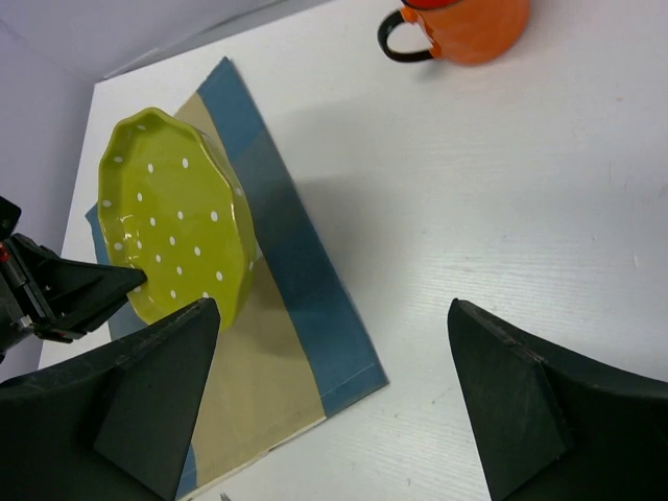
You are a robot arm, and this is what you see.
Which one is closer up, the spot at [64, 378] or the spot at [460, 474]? the spot at [64, 378]
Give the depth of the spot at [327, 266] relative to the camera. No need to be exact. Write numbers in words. forty centimetres
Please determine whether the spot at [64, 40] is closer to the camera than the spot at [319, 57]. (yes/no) no
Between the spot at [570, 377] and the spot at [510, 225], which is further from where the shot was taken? the spot at [510, 225]
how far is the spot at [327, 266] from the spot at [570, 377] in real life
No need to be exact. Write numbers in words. thirty-three centimetres
